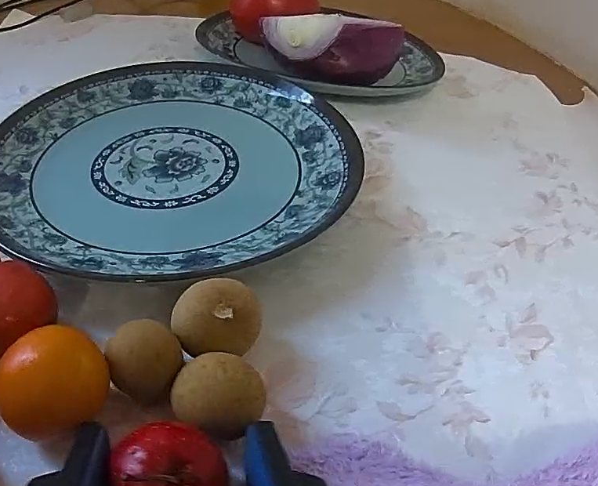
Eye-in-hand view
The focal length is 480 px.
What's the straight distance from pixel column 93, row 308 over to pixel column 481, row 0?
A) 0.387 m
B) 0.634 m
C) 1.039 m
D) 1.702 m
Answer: B
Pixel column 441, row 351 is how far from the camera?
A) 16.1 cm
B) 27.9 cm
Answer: A
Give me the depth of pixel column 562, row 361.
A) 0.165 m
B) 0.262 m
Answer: A
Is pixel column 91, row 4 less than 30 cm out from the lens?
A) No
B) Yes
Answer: A
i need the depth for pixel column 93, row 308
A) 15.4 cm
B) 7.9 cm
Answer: A
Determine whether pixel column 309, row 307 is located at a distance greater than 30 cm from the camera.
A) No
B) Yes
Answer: A
